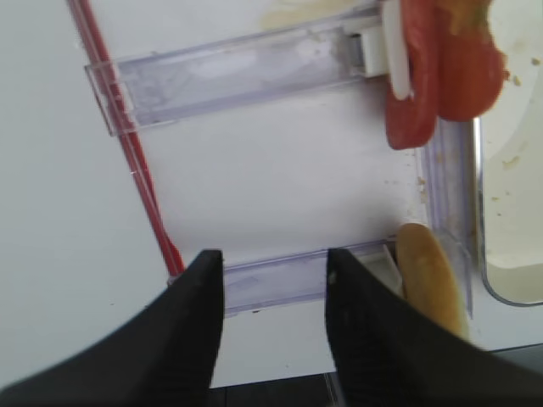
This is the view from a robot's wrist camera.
**Question:** how far away is the tomato slices at column 441, row 69 from the camera in this shot
In m, please. Round it.
**Answer:** 0.18

**Question:** Could you work out how far sideways the hand has to go to line up with the tomato slices at column 441, row 69 (m)? Round it.
**Answer:** 0.07 to the right

**Question:** How should the TCP move vertically in its camera image, up or down, to point straight at the tomato slices at column 441, row 69?
**Answer:** up

